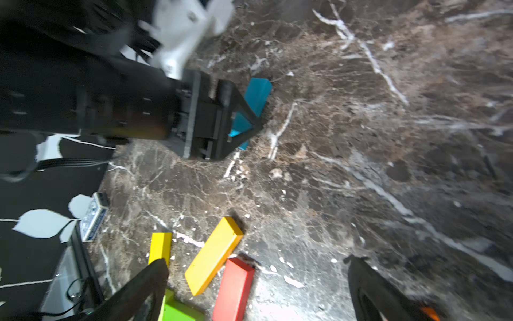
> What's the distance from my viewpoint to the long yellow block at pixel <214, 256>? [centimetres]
21.1 centimeters
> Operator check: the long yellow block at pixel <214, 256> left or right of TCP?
Left
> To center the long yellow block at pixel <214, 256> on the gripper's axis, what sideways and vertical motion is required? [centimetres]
Left 4.8 centimeters, down 9.5 centimeters
